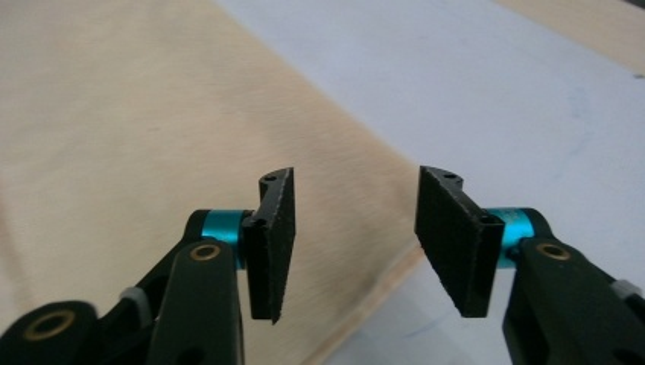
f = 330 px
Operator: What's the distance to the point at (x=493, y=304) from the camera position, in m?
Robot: 0.135
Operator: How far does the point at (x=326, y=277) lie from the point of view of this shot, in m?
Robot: 0.146
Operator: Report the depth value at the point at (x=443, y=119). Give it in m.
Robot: 0.175
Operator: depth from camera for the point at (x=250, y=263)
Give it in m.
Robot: 0.074
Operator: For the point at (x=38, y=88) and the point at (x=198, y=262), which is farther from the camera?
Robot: point at (x=38, y=88)
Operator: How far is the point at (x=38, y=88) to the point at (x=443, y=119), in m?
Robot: 0.247
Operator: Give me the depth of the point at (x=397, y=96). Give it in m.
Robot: 0.183
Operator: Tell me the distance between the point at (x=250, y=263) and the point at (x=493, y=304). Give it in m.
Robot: 0.111
